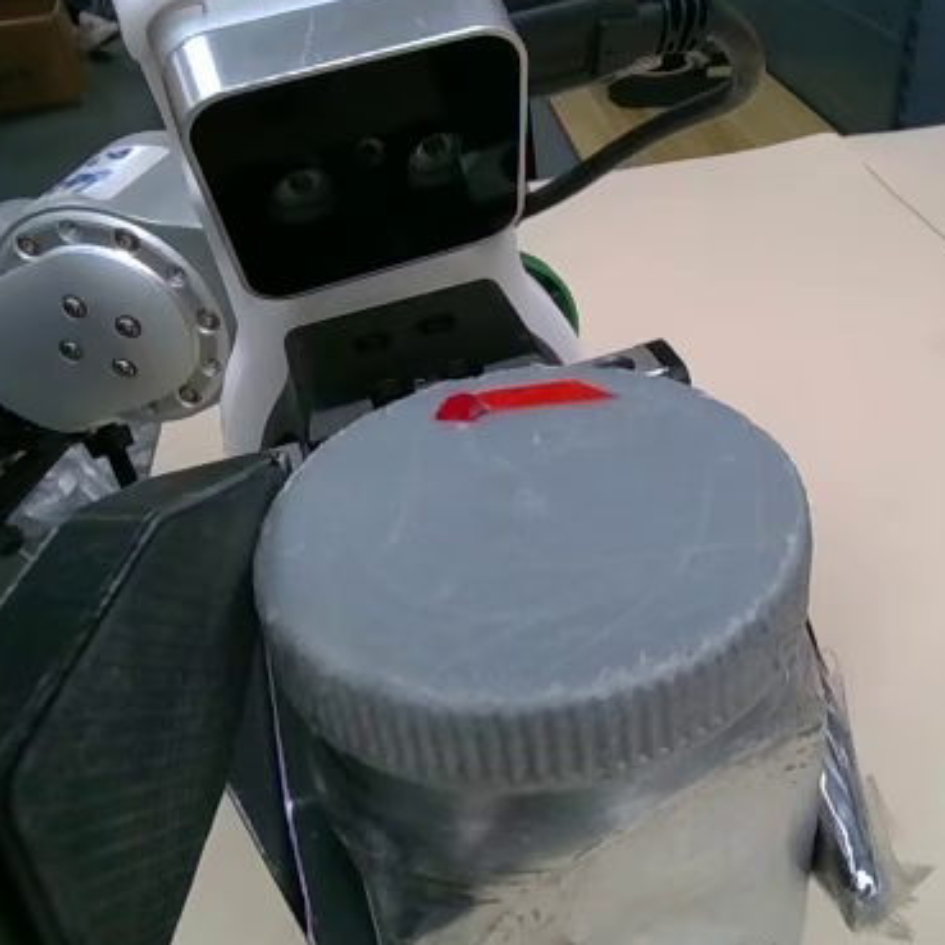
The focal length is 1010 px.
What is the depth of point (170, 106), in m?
0.11
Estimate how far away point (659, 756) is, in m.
0.07
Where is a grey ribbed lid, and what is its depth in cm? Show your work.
Position in the image: (516, 600)
Opposite edges: (257, 578), (807, 578)
Size in pixels = 807 - 257 = 550 px
True size ≈ 4.1 cm
Distance from the camera = focal length * true size / size in pixels = 1010 * 4.1 / 550 = 7.5 cm
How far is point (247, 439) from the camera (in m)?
0.16
